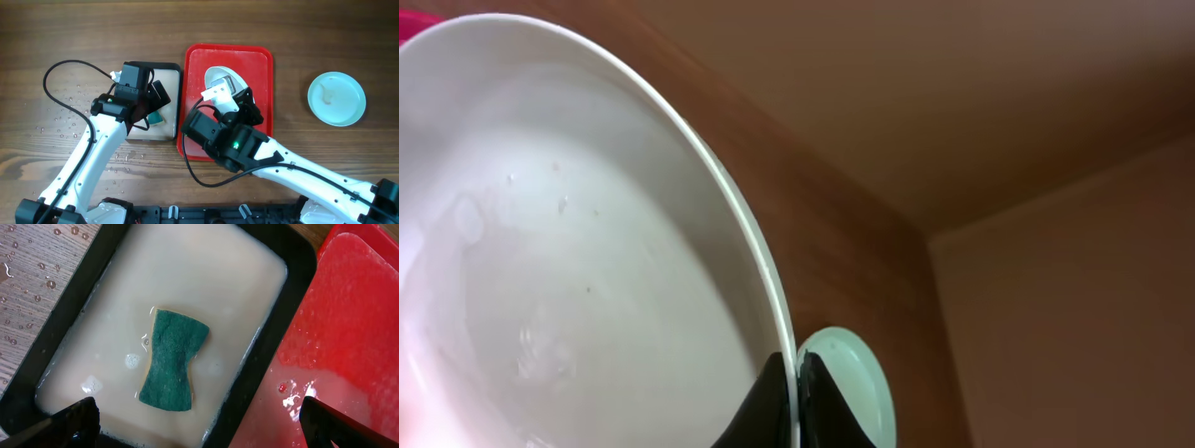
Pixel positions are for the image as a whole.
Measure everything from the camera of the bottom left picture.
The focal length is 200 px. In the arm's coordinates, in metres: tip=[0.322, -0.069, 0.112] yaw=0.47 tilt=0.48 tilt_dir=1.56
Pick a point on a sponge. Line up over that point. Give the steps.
Sponge: pixel (173, 360)
Going straight down, the gripper lands at: (174, 366)
Gap right in the picture ≈ 0.000 m
Gap up in the picture ≈ 0.006 m
Picture right, in the arm's axes = (cos(yaw), sin(yaw)) = (cos(0.47), sin(0.47)) = (0.892, 0.453)
Picture up, in the arm's axes = (-sin(yaw), cos(yaw)) = (-0.453, 0.892)
Move = gap right × picture right + gap up × picture up = 0.000 × (0.892, 0.453) + 0.006 × (-0.453, 0.892) = (-0.003, 0.005) m
New position = tip + move = (0.322, -0.069) + (-0.003, 0.005) = (0.319, -0.064) m
Length of the move = √((-0.003)² + 0.005²) = 0.006 m
Lined up before moving (within 0.02 m)? 0.006 < 0.02, so yes
